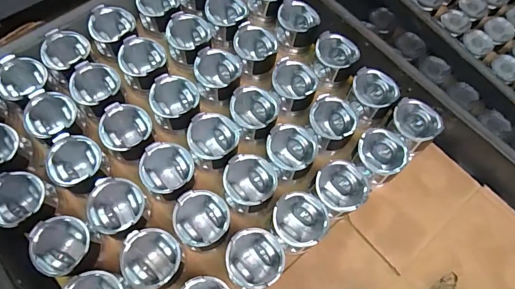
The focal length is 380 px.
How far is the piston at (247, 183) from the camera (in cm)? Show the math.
Edges: (250, 154), (250, 213)
Real span ≈ 9.6 cm
Span in pixels = 213 - 154 = 59 px
Distance from the camera = focal length · real span / span in pixels = 380 · 9.6 / 59 = 61.8 cm
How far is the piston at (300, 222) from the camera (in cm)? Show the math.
Edges: (300, 191), (300, 252)
Real span ≈ 9.4 cm
Span in pixels = 252 - 191 = 61 px
Distance from the camera = focal length · real span / span in pixels = 380 · 9.4 / 61 = 58.6 cm
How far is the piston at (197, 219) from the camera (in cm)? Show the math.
Edges: (201, 189), (201, 249)
Real span ≈ 9.1 cm
Span in pixels = 249 - 189 = 60 px
Distance from the camera = focal length · real span / span in pixels = 380 · 9.1 / 60 = 57.6 cm
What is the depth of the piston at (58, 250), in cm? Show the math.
Edges: (28, 246), (90, 245)
Real span ≈ 8.9 cm
Span in pixels = √((90 - 28)² + (246 - 245)²) = 62 px
Distance from the camera = focal length · real span / span in pixels = 380 · 8.9 / 62 = 54.5 cm
